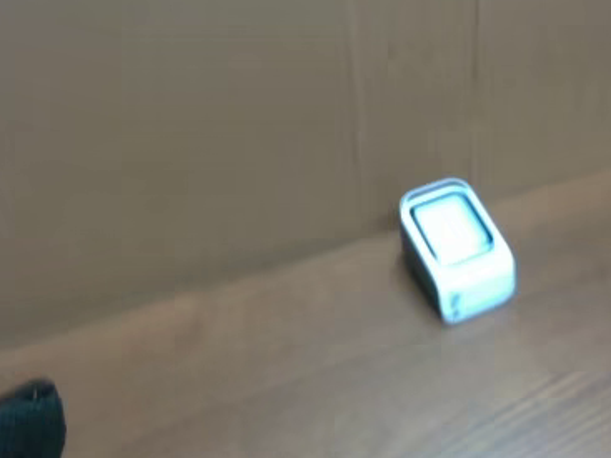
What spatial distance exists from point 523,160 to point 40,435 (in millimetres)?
693

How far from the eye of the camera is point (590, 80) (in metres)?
0.632

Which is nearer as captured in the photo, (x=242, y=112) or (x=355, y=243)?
(x=242, y=112)

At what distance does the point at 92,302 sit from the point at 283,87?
0.357 meters

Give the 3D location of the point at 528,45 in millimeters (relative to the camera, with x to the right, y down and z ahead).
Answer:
(249, -204, 582)

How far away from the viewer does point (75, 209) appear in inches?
23.43

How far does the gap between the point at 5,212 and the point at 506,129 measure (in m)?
0.575

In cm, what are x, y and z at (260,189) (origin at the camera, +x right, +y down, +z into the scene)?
(-5.0, -4.6, 62.8)

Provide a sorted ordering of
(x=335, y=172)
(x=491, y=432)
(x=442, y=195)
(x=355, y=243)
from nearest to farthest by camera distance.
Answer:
1. (x=491, y=432)
2. (x=442, y=195)
3. (x=335, y=172)
4. (x=355, y=243)

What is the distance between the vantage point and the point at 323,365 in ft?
1.858

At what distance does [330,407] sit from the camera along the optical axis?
53.0 cm

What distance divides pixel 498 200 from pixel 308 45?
1.119 ft

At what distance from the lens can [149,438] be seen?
0.538m

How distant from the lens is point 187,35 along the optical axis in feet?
1.640

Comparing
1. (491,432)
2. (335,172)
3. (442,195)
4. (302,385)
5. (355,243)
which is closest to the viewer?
(491,432)

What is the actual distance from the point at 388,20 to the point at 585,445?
43.6 cm

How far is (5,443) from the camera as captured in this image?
8.4 cm

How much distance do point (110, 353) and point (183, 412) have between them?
12.7 centimetres

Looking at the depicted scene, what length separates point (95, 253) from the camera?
0.638 meters

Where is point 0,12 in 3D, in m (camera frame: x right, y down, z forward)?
(-0.252, -0.180, 0.458)

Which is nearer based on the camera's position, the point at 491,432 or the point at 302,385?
the point at 491,432

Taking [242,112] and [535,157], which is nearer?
[242,112]

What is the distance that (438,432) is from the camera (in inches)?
19.45
